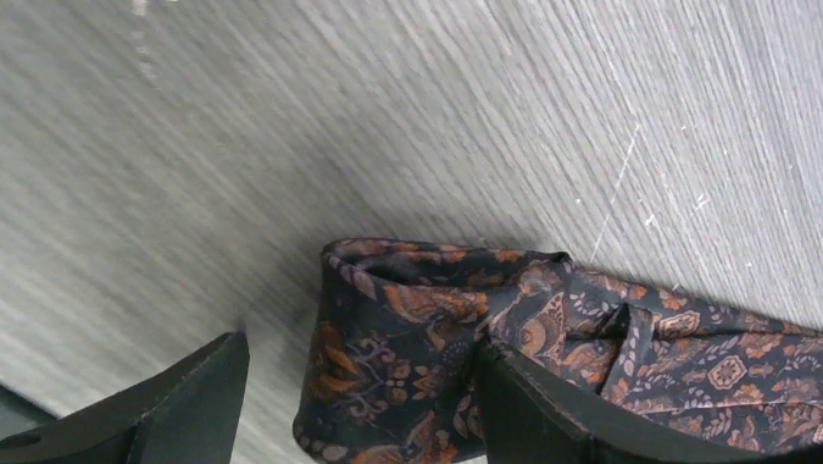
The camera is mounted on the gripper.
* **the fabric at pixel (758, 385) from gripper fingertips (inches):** 7.6
